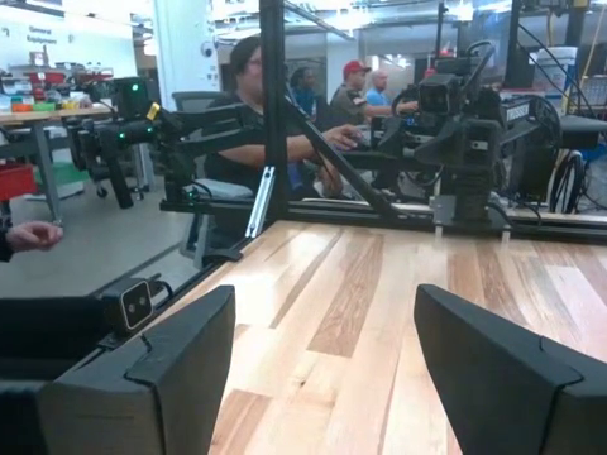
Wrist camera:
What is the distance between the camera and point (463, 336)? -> 8.2 cm
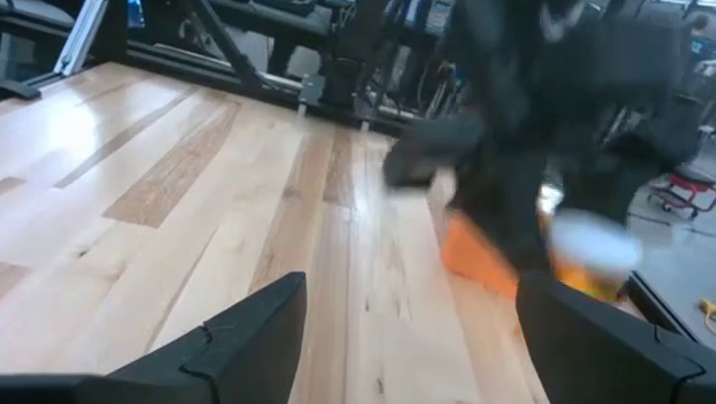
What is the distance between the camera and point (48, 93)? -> 53.6 cm
